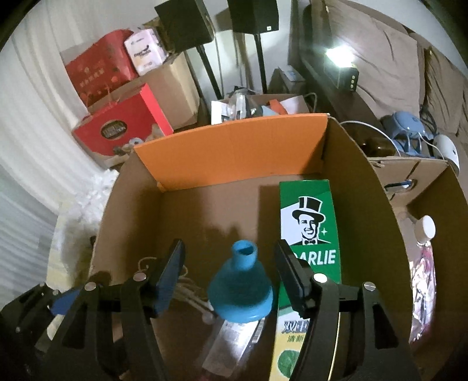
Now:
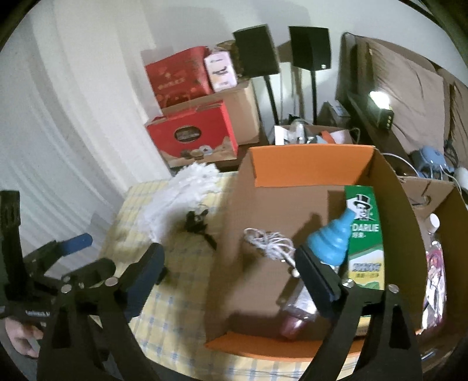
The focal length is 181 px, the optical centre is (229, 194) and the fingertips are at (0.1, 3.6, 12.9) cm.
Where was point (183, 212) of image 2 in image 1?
[86, 237]
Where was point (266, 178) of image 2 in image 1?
[172, 180]
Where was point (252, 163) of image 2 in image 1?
[143, 164]
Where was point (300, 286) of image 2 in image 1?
[211, 339]
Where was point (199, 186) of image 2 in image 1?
[100, 203]
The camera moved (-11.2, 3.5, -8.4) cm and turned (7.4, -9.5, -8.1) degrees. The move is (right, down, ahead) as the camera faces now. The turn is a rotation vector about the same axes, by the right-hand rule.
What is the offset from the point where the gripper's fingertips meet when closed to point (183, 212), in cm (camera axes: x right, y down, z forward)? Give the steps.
Same point in image 1: (86, 237)
Lens distortion: too large to triangulate
Depth by eye ≈ 32.3 cm
Right of the camera ≈ -8.5 cm
Down from the camera ≈ 3.2 cm
From the fingertips = (right, down, depth) − fingertips = (-8.5, 3.2, 32.3) − (0.1, 3.6, 12.9) = (-8.6, -0.4, 19.4) cm
Between the fingers? no
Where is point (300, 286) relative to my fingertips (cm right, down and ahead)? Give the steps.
Same point in image 1: (211, 339)
Lens distortion: too large to triangulate
Depth by eye ≈ 20.0 cm
Right of the camera ≈ 9.2 cm
Down from the camera ≈ 11.9 cm
From the fingertips = (right, down, depth) − fingertips = (9.2, 11.9, 20.0) − (0.1, 3.6, 12.9) = (9.1, 8.3, 7.1) cm
Between the fingers? no
